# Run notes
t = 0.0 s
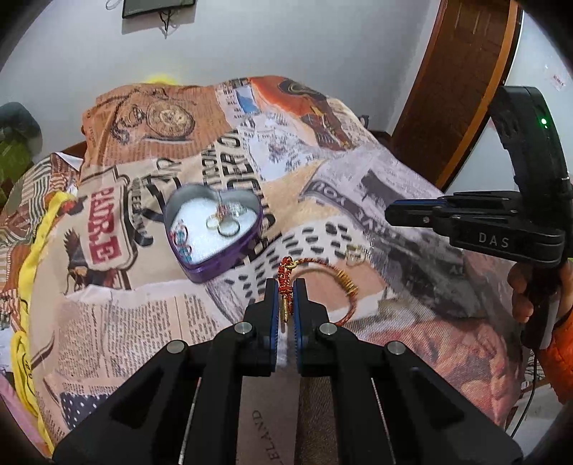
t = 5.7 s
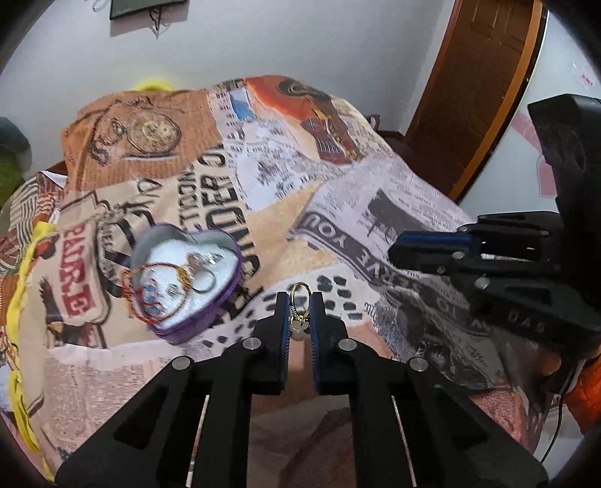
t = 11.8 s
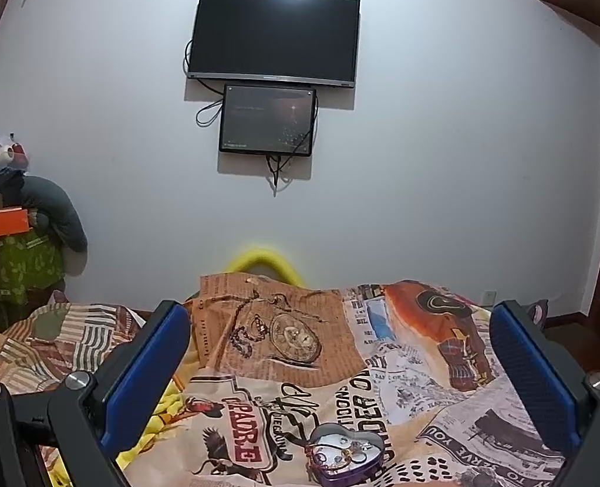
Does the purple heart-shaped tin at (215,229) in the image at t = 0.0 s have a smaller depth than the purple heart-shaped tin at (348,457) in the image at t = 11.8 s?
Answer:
Yes.
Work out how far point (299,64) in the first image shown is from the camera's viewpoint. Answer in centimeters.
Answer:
116.3 cm.
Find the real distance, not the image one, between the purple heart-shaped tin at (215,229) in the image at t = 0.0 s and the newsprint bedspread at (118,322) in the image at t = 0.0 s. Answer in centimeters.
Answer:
13.0 cm.
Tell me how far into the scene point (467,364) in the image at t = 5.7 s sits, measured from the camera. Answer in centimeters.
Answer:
12.0 cm.
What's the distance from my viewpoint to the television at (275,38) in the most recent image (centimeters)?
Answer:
135.6 cm.
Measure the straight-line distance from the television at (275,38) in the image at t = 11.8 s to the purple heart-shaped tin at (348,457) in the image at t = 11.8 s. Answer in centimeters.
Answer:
149.7 cm.
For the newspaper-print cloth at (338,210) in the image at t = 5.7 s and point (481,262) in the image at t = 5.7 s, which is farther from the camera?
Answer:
The newspaper-print cloth at (338,210) in the image at t = 5.7 s.
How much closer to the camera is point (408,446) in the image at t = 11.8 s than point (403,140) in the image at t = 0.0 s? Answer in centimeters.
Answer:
138.9 cm.
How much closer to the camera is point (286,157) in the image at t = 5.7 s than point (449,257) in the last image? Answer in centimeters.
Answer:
137.4 cm.
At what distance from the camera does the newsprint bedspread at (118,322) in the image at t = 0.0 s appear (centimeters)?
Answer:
13.5 cm.
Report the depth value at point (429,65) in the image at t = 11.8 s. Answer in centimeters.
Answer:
147.7 cm.
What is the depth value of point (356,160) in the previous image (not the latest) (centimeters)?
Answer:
36.7 cm.
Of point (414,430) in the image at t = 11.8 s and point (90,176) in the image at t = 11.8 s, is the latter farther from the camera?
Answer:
Yes.
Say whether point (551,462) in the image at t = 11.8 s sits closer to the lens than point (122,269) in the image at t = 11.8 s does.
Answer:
Yes.
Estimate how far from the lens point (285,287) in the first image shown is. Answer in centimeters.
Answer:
13.7 cm.
